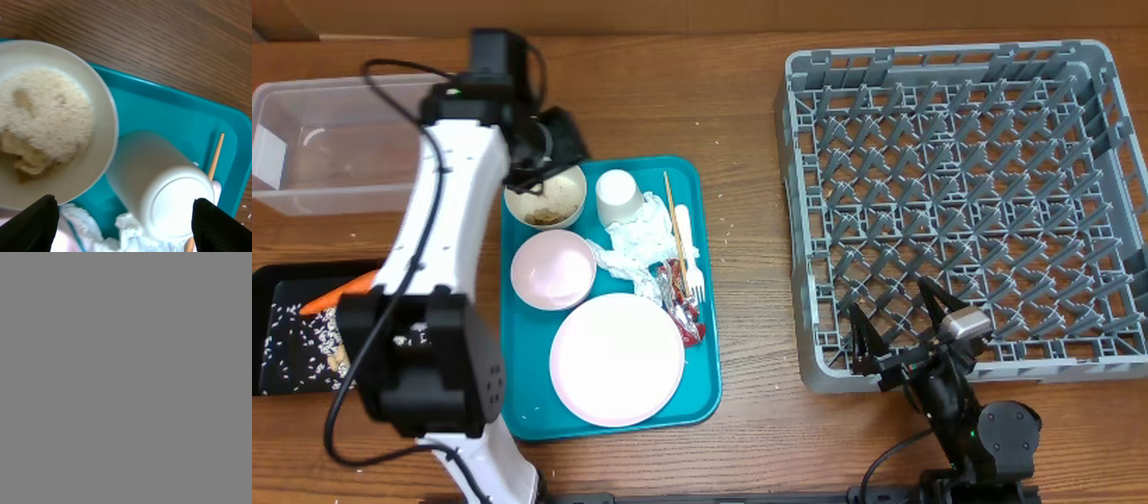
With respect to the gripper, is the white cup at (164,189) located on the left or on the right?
right

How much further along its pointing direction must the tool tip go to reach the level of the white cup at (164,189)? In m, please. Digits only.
0.045

